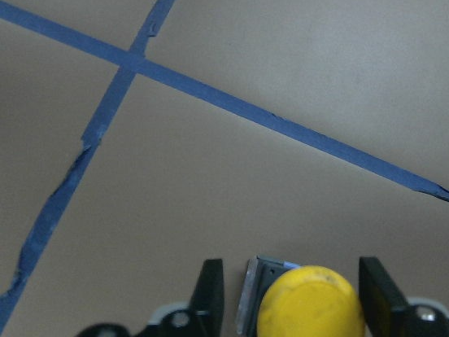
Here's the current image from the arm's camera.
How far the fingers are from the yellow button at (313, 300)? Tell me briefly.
The fingertips are 35 millimeters from the yellow button at (313, 300).
